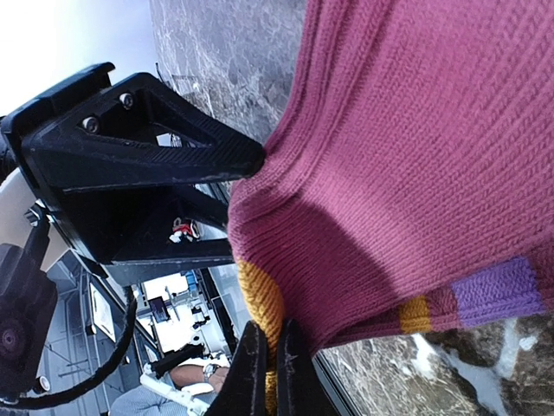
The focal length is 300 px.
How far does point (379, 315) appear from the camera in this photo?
0.255 feet

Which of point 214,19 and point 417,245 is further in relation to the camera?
point 214,19

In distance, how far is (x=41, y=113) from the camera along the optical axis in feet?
0.309

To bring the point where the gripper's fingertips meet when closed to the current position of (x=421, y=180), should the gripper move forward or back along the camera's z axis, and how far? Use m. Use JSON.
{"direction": "back", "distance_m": 0.020}

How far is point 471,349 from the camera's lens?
6.2cm

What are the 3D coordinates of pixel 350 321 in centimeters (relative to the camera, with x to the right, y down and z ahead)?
(2.4, 3.3, 8.0)

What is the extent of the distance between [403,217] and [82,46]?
2.401 ft

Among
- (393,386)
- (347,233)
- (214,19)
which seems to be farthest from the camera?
(214,19)

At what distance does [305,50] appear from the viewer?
7.7cm

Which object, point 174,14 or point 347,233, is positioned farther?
point 174,14

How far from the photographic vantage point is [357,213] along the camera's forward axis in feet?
0.263

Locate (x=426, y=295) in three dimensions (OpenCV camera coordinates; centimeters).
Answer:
(4.0, 2.2, 6.7)

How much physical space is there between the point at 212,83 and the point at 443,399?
0.235m

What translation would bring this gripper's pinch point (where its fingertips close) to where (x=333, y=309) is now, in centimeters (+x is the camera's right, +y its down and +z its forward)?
(1.9, 0.1, 0.4)

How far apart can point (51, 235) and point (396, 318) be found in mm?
145

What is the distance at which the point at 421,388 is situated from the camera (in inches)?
3.39

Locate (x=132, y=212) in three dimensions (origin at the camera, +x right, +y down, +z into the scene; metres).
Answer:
(-0.069, 0.002, 0.141)

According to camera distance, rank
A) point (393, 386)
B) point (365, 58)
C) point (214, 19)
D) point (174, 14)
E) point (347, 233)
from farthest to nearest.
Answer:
point (174, 14) → point (214, 19) → point (393, 386) → point (347, 233) → point (365, 58)

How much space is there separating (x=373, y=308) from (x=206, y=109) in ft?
0.755

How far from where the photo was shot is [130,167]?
3.32 inches

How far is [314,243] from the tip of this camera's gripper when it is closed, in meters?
0.026

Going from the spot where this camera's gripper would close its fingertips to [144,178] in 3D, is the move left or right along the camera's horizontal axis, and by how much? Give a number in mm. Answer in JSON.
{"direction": "left", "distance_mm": 40}

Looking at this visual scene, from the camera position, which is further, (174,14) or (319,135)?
(174,14)

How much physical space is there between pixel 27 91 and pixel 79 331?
435.3 cm

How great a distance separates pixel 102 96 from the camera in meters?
0.103

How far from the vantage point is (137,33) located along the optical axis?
1.813 ft

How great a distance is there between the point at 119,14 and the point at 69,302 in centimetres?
458.2
